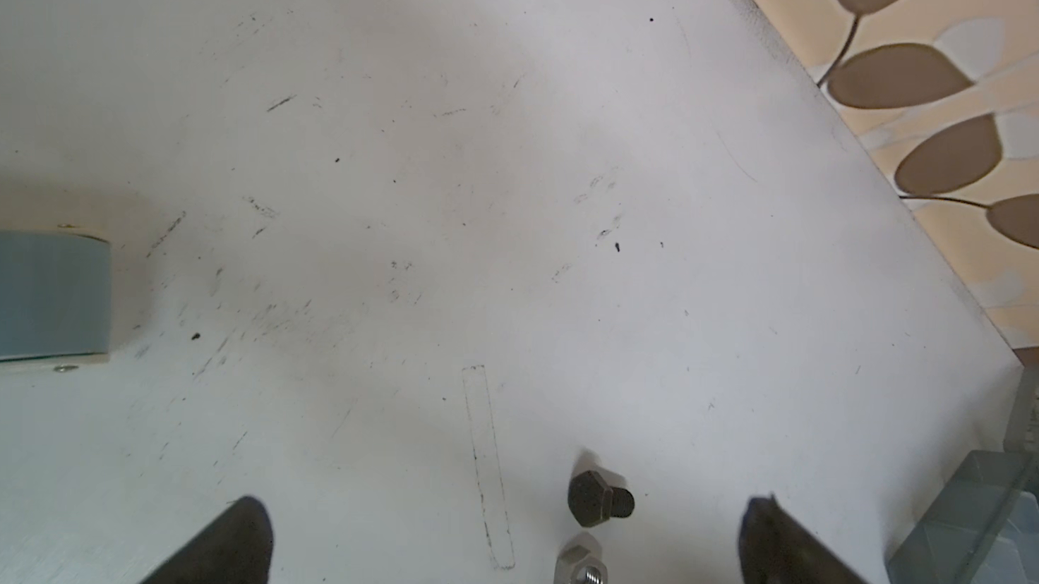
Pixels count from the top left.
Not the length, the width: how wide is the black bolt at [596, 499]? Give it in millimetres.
~29 millimetres.

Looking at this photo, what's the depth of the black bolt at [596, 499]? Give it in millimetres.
~233 millimetres.

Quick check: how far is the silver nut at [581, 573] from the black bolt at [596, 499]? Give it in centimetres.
~3.5 centimetres.

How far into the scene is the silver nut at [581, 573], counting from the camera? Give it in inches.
~9.2 inches.

